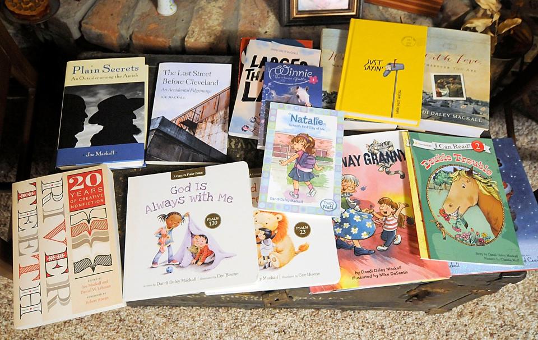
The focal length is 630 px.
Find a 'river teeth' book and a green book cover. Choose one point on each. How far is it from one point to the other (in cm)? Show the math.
'river teeth' book: at (65, 247), depth ≈ 99.5 cm
Green book cover: at (462, 201), depth ≈ 102.7 cm
Difference across the image ≈ 64.2 cm
Depth difference = 102.7 - 99.5 = 3.2 cm
Distance = √(difference across the image² + depth difference²) = √(64.2² + 3.2²) = 64.3 cm
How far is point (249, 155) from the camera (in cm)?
107.9
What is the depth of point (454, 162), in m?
1.054
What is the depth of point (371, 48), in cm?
108.1
